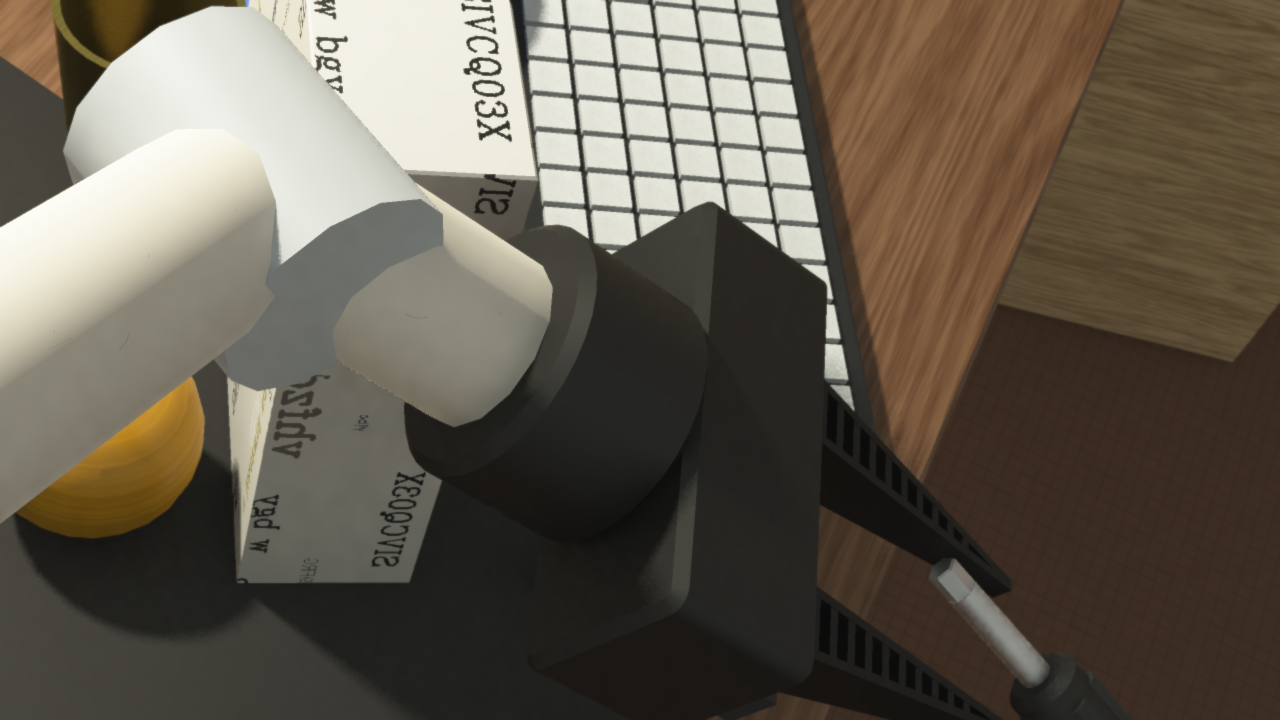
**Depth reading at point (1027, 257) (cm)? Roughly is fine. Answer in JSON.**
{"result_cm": 194}

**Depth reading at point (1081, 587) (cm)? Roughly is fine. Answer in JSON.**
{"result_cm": 183}

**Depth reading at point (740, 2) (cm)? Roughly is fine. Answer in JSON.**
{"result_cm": 94}

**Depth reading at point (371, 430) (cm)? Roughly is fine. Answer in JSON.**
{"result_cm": 68}

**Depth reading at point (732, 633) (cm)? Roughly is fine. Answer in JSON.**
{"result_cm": 52}

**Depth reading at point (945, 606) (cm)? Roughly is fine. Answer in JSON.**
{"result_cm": 178}

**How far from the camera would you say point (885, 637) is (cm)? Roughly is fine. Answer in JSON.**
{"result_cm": 59}

